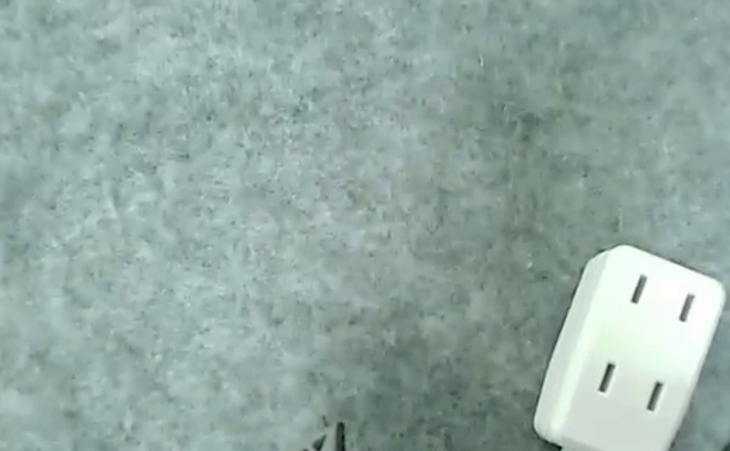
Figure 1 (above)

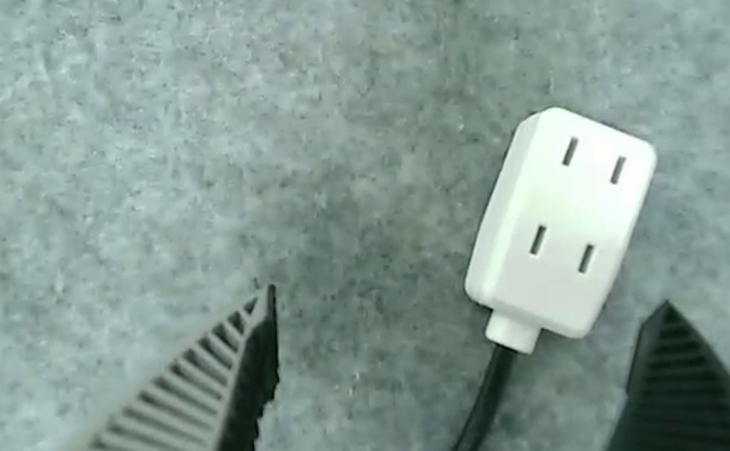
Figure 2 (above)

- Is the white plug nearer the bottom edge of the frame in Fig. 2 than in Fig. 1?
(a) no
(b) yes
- (a)
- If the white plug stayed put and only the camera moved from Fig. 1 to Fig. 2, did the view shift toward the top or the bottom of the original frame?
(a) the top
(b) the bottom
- (b)
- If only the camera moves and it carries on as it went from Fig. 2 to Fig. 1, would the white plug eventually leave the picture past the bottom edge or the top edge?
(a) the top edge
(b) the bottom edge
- (b)
